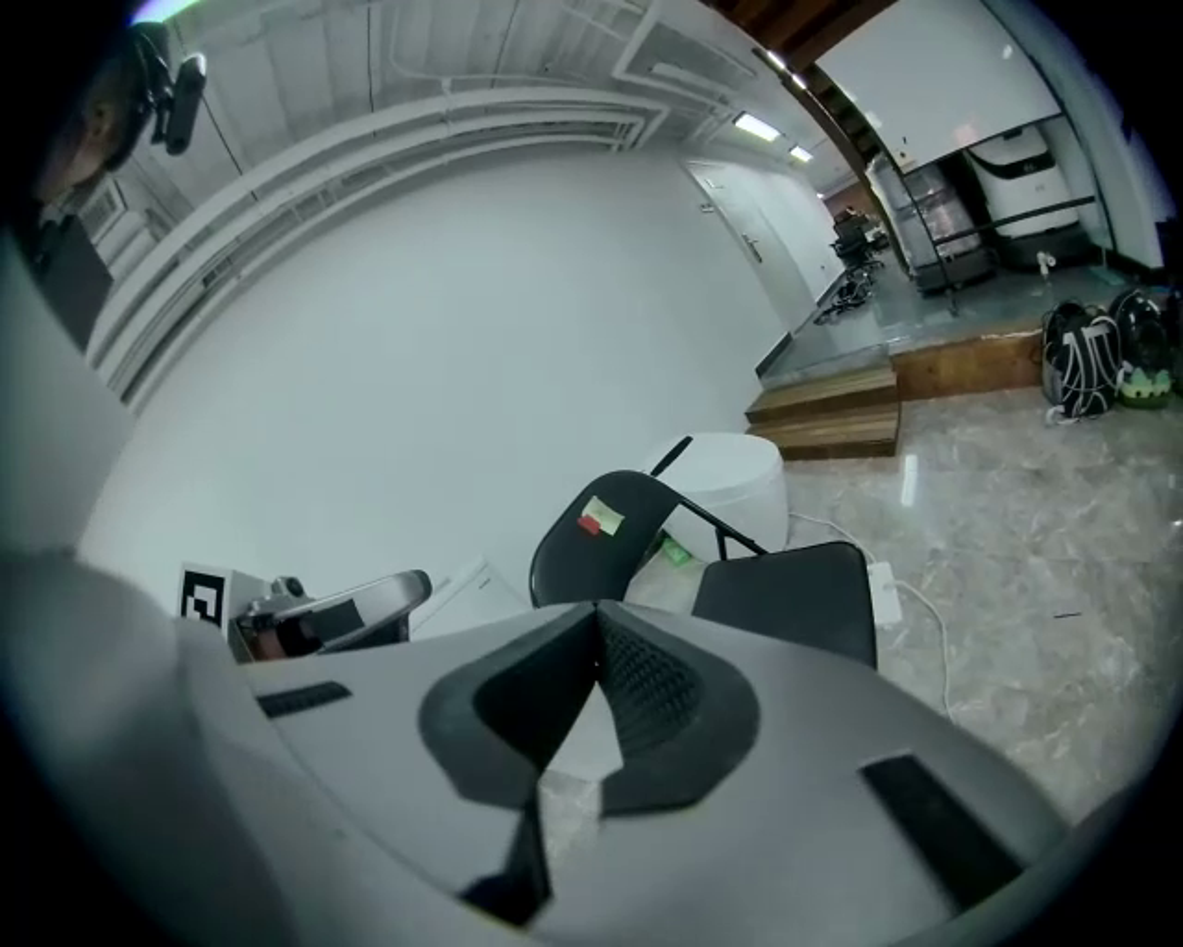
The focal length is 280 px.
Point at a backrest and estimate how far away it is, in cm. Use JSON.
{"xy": [594, 561], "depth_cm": 51.1}
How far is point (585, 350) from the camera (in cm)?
144.1
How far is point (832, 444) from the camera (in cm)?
119.9
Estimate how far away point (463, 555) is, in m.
1.160
